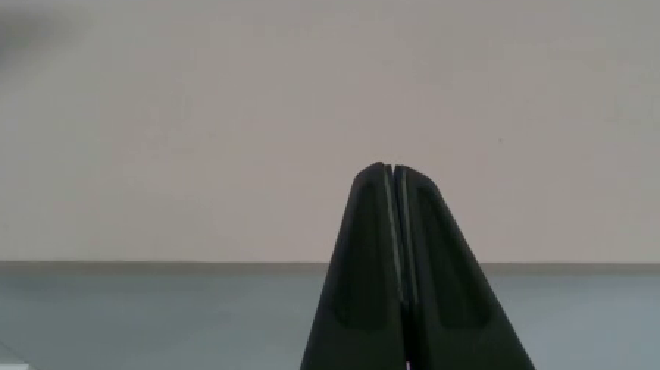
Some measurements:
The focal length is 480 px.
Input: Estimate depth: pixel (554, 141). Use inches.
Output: 17.5 inches
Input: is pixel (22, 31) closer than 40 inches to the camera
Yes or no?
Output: yes
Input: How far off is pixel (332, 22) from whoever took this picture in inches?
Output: 23.1 inches
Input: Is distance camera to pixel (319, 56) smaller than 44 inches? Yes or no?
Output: yes
